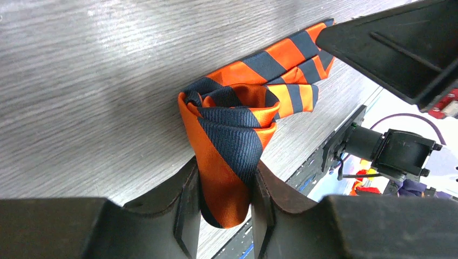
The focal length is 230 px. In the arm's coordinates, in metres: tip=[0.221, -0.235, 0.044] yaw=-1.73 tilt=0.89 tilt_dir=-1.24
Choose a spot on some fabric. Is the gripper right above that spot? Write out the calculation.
Fabric: pixel (258, 90)
Going straight down, the gripper lands at: (192, 140)
Error right in the image ~ 0.027 m
Error up in the image ~ 0.039 m
Image right, in the arm's axes = (cos(yaw), sin(yaw)) = (cos(-1.73), sin(-1.73)) = (-0.159, -0.987)
Image up, in the arm's axes = (-sin(yaw), cos(yaw)) = (0.987, -0.159)
Move = error right * image right + error up * image up = 0.027 * (-0.159, -0.987) + 0.039 * (0.987, -0.159) = (0.034, -0.033) m
Target = tip + move = (0.221, -0.235) + (0.034, -0.033) = (0.255, -0.268) m
Distance to move = sqrt(0.034**2 + (-0.033)**2) = 0.047 m
Lined up (within 0.02 m)? 0.047 >= 0.02, so no
